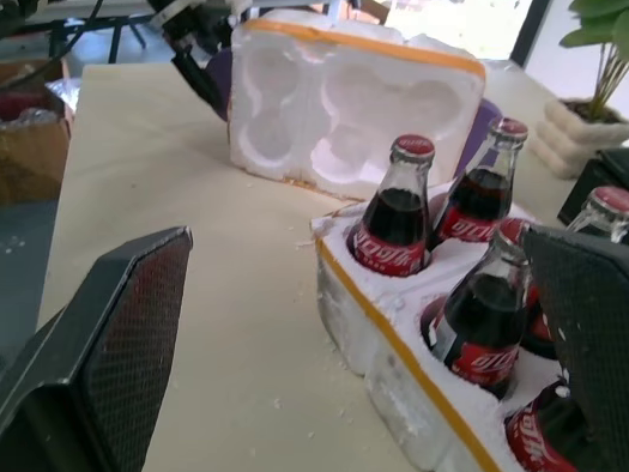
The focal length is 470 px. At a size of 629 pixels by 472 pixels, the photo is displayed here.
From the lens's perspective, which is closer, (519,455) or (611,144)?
(519,455)

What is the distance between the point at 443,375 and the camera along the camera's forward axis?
0.913 ft

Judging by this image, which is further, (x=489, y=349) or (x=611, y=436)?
(x=489, y=349)

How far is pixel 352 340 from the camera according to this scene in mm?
360

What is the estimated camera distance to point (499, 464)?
0.795ft

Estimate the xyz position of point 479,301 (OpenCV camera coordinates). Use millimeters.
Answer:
(91, 36, 267)

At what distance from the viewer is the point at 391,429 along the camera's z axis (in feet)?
1.145

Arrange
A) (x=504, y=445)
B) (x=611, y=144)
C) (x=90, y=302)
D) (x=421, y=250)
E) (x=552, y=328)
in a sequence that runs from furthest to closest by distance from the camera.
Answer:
(x=611, y=144)
(x=421, y=250)
(x=504, y=445)
(x=552, y=328)
(x=90, y=302)

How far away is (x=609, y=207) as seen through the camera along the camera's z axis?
0.273 meters

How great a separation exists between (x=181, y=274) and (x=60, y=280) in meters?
0.389

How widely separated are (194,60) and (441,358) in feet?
1.238

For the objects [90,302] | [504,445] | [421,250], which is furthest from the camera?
[421,250]

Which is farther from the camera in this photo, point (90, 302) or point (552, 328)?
point (552, 328)

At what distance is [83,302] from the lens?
0.216 ft

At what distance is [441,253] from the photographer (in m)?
0.363

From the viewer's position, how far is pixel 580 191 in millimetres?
554

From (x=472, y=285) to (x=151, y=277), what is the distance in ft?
0.736

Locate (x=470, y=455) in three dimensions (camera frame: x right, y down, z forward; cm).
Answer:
(8.2, 11.6, 25.9)

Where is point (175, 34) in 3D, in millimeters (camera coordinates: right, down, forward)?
(-138, -201, 455)

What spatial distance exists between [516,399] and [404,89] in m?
0.293

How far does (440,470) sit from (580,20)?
546 millimetres

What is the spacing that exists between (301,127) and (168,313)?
43.6 cm

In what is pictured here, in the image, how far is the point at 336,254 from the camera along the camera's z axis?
1.138 ft
